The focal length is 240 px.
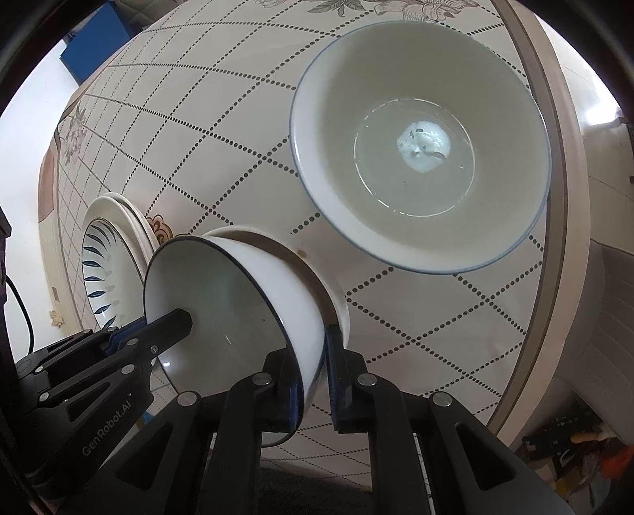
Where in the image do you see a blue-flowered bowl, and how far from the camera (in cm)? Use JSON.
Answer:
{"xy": [420, 146], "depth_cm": 12.7}

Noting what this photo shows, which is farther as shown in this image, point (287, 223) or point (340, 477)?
point (340, 477)

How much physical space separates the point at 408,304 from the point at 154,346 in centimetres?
16.0

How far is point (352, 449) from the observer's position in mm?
214

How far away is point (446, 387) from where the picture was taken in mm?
164

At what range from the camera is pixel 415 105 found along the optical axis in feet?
0.393

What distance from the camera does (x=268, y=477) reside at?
27.2 cm

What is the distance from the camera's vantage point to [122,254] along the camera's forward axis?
202 millimetres

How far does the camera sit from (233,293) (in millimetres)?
142

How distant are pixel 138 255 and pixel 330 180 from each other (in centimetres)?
16.7

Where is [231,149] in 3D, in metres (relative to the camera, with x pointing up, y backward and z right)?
(0.091, -0.162, -0.063)

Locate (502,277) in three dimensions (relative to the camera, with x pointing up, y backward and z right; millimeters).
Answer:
(-5, -132, 128)

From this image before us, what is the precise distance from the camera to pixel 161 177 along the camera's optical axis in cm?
18.8

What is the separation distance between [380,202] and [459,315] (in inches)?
3.74

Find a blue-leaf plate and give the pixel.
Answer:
(102, 269)

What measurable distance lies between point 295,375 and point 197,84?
236 millimetres

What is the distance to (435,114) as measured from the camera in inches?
4.63

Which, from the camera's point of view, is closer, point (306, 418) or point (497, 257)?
point (497, 257)

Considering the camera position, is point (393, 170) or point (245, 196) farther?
point (245, 196)
